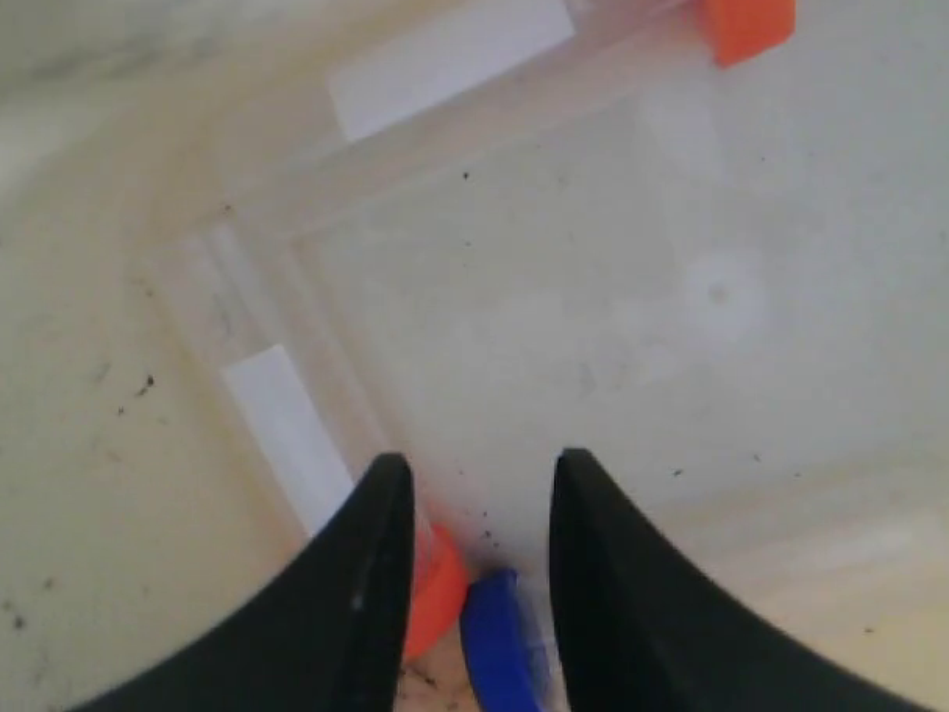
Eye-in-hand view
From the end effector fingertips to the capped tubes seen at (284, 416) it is 6.1 cm.
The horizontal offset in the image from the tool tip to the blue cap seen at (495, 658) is 0.3 cm right.
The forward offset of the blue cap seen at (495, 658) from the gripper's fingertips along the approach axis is 3.0 cm.
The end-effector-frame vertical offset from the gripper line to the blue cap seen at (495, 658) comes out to 5.9 cm down.
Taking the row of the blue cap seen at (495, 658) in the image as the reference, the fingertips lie above it.
